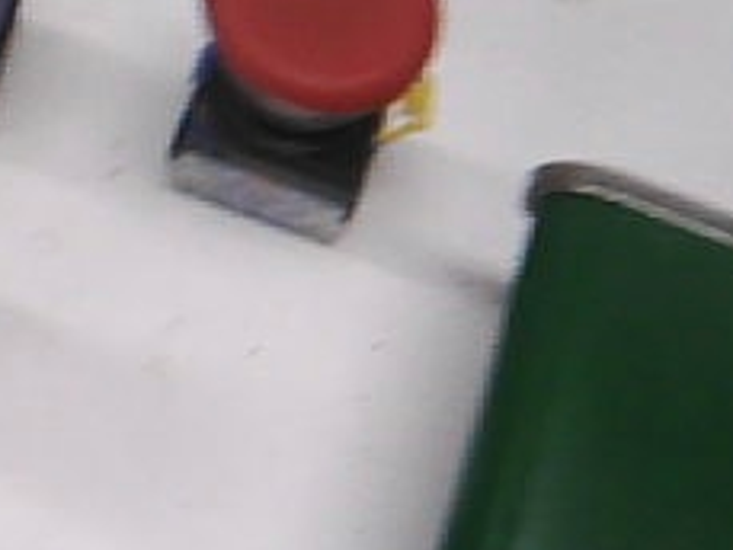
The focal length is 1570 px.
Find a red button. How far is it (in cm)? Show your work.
Position in the image: (324, 14)
Endpoints: (206, 3), (436, 3)
Span in pixels = 436 - 206 = 230 px
True span ≈ 3.7 cm
Depth = focal length * true span / span in pixels = 1570 * 3.7 / 230 = 25.3 cm
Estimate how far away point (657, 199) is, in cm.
25.1
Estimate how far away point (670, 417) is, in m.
0.244
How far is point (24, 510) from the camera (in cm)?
28.9
